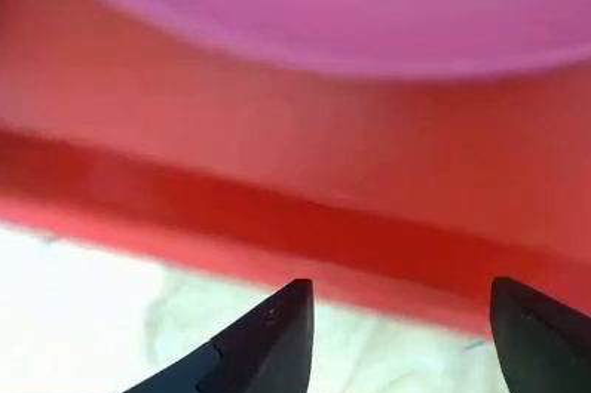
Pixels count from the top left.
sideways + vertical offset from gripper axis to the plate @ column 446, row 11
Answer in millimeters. right: 9 mm, up: 63 mm
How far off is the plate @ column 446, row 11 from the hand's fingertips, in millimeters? 66 mm
